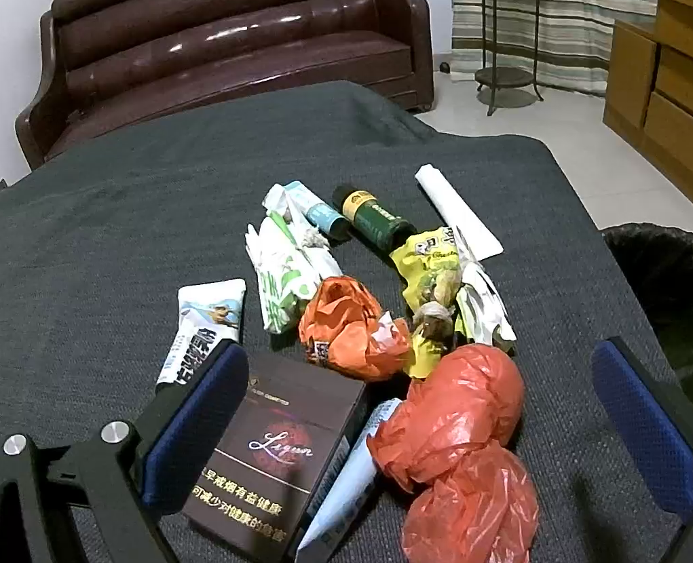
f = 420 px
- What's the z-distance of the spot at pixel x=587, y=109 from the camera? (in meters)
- 1.527 m
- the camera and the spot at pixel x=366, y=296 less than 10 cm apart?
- No
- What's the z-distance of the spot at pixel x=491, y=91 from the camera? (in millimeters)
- 1625 mm
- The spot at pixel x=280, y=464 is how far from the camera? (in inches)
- 5.2 in
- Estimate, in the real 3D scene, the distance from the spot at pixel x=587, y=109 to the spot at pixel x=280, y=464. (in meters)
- 1.952 m
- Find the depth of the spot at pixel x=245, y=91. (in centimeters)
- 144.2 cm
